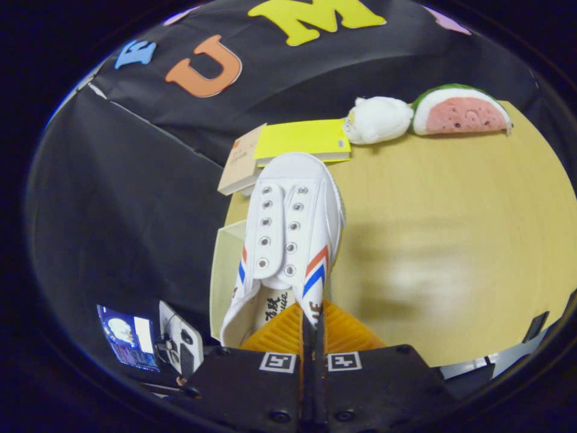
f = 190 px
[request] distance from camera to point [440, 269] in cm?
[reply] ~25.0 cm
[request] Is it the tan book @ [239, 162] or point [378, 292] that's farther from the camera?
[reply] The tan book @ [239, 162]
[request] How much more distant than the wooden table @ [452, 240] is the pale panel @ [222, 274] in cm?
[reply] ~11.7 cm
[request] How much more depth does the white plush @ [377, 120] have than the white canvas shoe @ [291, 234] in cm?
[reply] ~23.9 cm
